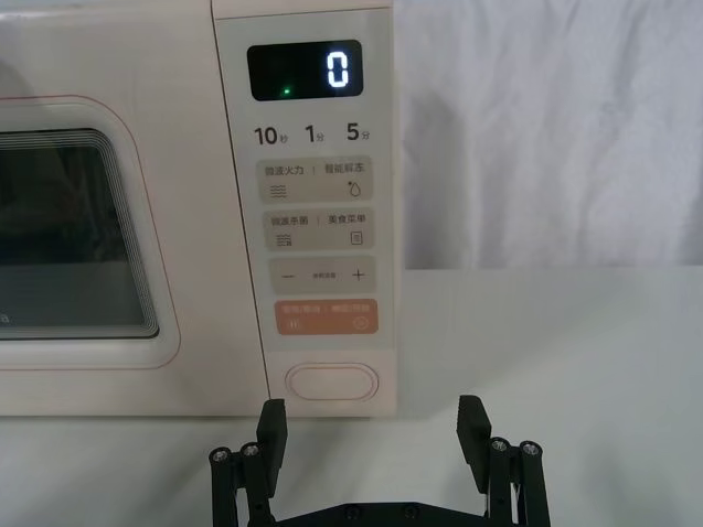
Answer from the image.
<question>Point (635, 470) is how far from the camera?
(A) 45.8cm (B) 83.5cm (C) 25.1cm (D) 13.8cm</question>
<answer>(C) 25.1cm</answer>
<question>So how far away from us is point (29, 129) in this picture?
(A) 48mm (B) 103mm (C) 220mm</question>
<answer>(C) 220mm</answer>
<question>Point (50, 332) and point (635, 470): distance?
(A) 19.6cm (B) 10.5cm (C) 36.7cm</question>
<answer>(C) 36.7cm</answer>
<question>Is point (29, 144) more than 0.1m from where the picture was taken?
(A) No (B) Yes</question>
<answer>(B) Yes</answer>
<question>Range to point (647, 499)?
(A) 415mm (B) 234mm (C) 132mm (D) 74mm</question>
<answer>(B) 234mm</answer>
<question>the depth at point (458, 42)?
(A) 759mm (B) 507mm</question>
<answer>(B) 507mm</answer>
